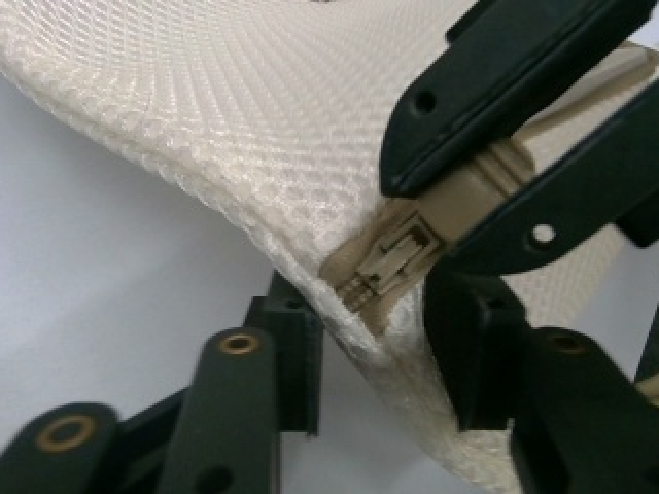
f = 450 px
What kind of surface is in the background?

A plain, pale grey surface

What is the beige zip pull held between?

Two black gripper fingers

hey which is further back, pixel [87, 153] or the beige zipper slider seen at [388, 264]

pixel [87, 153]

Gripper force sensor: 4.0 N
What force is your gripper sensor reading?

My gripper force sensor reads 4.0 N.

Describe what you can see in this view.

A white mesh fabric item with a beige zip along its edge is in view above a plain pale surface. Two black gripper fingers are at the zip's beige pull, and more black jointed parts with brass-coloured rings are visible at the bottom of the view.

